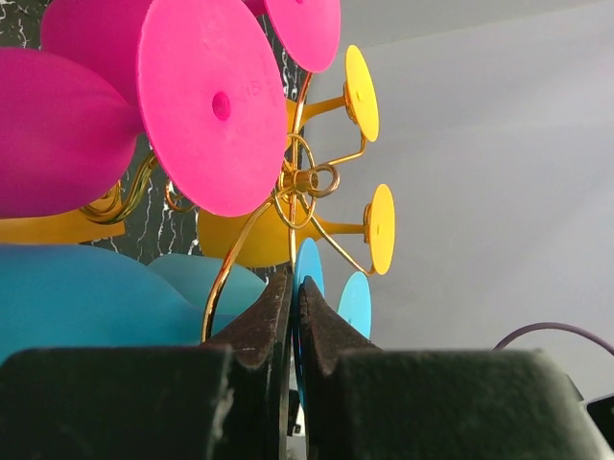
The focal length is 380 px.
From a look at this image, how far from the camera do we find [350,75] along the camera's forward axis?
27.6 centimetres

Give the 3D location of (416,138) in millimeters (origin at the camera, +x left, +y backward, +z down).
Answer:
(-258, -827, -207)

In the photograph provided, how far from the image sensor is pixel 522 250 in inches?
27.43

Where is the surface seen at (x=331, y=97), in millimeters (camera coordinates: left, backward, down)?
(-80, -954, -344)

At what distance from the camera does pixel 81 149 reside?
0.502ft

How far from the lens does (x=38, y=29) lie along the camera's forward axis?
1.264ft

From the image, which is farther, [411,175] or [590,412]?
[411,175]

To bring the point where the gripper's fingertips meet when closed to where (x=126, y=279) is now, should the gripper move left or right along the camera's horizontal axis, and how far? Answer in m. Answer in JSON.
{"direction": "left", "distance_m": 0.077}

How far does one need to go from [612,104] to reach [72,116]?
84.9 cm

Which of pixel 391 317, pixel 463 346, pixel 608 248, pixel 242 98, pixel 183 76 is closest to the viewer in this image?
pixel 183 76

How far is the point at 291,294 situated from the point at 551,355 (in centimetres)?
72.9

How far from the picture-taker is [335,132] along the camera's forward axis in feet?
3.05

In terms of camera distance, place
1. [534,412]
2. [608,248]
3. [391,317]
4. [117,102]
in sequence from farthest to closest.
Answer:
[391,317] → [608,248] → [117,102] → [534,412]

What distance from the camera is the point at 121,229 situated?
46.0 centimetres

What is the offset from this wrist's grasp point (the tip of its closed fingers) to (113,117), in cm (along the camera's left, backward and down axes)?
(7.4, -0.2, -6.6)

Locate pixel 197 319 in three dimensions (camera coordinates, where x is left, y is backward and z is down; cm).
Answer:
(4.6, -16.8, 3.9)

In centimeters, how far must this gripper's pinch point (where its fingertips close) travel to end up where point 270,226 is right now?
18.5

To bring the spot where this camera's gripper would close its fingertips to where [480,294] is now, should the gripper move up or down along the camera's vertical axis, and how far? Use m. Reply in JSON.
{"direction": "down", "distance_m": 0.102}

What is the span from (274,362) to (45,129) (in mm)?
138

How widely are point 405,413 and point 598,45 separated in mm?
932

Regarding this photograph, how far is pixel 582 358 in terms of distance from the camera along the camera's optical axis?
63.9 cm

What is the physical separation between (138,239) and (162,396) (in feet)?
1.67

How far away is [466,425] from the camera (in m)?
0.03

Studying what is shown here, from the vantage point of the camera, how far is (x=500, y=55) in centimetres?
77.4

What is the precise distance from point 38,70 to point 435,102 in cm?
81.6

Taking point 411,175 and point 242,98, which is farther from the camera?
point 411,175

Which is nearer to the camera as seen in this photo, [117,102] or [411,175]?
[117,102]
